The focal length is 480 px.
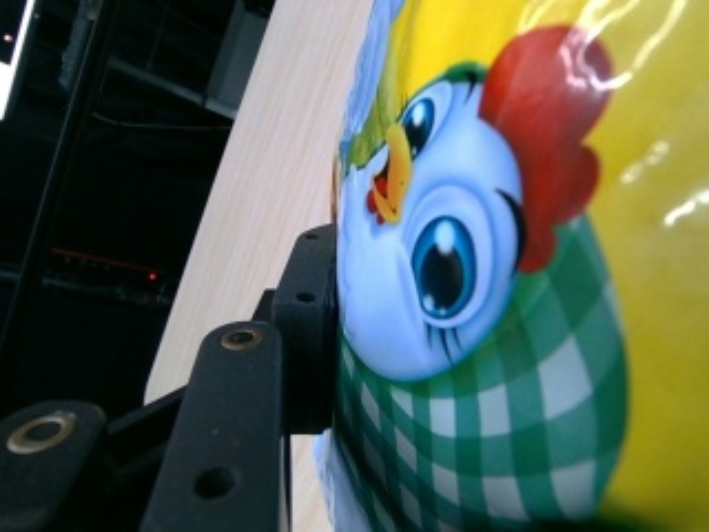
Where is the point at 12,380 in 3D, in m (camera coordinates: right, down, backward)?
(-0.887, 0.297, -1.297)

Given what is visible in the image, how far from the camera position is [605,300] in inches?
1.82

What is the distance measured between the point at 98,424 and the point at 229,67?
165.5 cm

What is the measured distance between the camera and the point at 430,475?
66mm

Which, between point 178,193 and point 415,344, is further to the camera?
point 178,193

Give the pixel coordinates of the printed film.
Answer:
(579,275)

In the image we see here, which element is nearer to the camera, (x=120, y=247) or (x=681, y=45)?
(x=681, y=45)

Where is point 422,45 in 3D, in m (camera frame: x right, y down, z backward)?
(0.009, -0.030, -0.064)

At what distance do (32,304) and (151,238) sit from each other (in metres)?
0.673

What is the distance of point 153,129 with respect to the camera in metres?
1.753

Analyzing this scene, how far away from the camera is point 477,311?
5.8cm

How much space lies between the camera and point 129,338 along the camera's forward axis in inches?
66.65

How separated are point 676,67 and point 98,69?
1241 millimetres

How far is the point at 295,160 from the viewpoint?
0.354m

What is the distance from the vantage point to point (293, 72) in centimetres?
39.7

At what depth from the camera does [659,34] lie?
0.042 meters

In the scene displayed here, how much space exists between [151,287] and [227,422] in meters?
1.993

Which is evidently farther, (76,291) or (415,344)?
(76,291)
